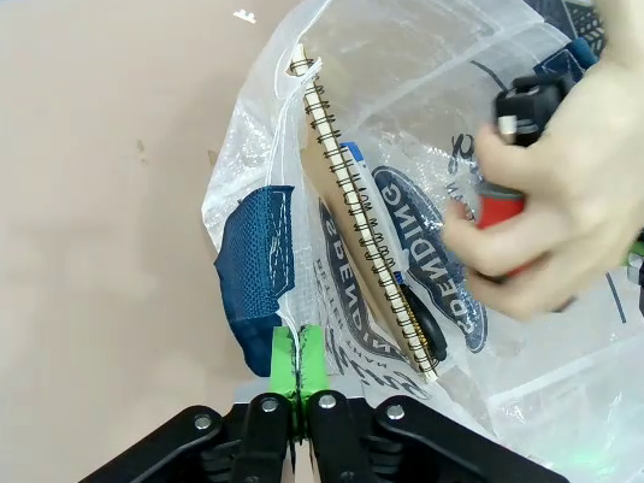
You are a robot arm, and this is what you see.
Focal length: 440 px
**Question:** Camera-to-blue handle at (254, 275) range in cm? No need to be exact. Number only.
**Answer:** 14

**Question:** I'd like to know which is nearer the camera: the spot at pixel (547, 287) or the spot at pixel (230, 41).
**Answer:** spot at pixel (547, 287)

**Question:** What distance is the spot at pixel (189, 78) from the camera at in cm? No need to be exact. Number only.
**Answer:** 34

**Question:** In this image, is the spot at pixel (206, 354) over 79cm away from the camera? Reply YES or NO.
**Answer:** NO.

